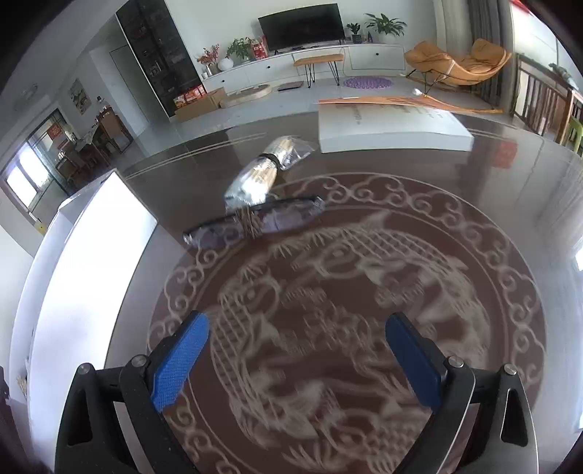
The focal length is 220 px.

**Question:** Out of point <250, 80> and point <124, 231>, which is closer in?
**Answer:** point <124, 231>

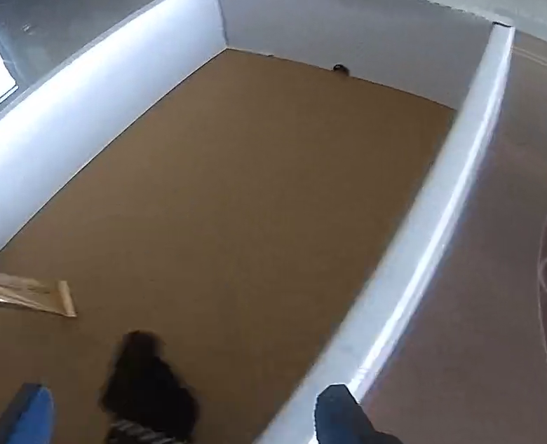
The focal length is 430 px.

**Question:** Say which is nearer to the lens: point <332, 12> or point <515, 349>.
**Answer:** point <515, 349>

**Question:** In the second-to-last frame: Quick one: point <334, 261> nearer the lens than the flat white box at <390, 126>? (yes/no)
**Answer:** yes

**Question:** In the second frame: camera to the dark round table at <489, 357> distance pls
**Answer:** about 22.4 centimetres

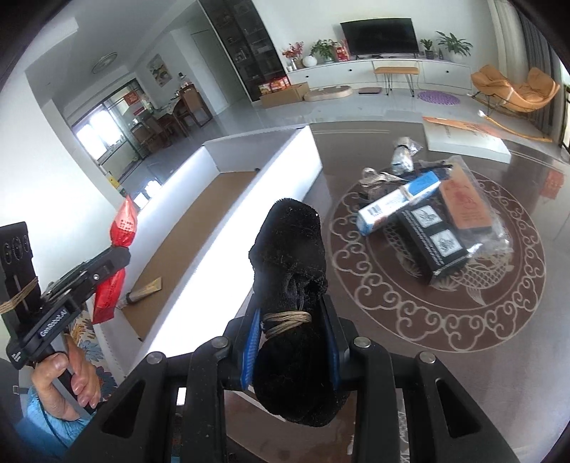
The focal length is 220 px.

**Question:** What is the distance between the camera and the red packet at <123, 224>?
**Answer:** about 16.1 centimetres

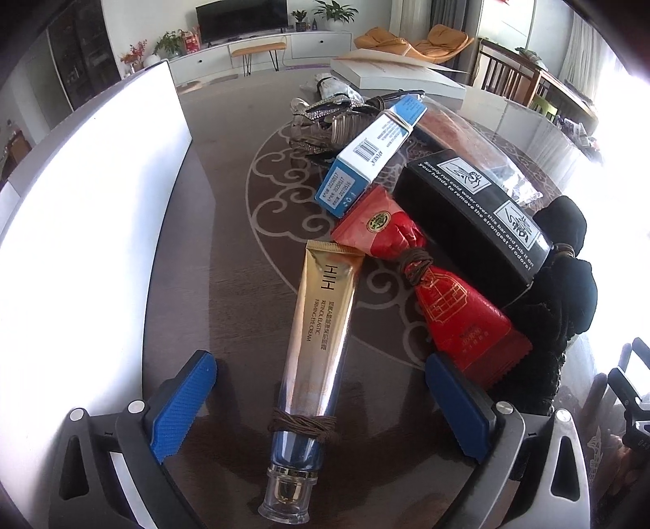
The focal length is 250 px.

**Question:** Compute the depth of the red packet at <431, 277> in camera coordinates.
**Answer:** about 10.4 centimetres

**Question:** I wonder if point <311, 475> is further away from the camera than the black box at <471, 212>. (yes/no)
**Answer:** no

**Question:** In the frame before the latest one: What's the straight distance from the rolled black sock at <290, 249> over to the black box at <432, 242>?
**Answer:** about 18.2 centimetres

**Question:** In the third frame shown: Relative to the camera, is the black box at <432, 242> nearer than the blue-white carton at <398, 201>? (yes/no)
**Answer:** yes

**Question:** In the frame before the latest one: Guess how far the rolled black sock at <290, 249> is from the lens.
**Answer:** about 11.0 centimetres

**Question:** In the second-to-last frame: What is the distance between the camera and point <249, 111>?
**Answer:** about 295.9 centimetres

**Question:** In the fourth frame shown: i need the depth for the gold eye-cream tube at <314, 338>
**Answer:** about 10.7 centimetres

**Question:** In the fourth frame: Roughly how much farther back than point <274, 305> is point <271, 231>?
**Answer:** about 2.2 centimetres

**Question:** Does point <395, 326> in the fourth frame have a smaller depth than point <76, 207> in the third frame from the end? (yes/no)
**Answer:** yes

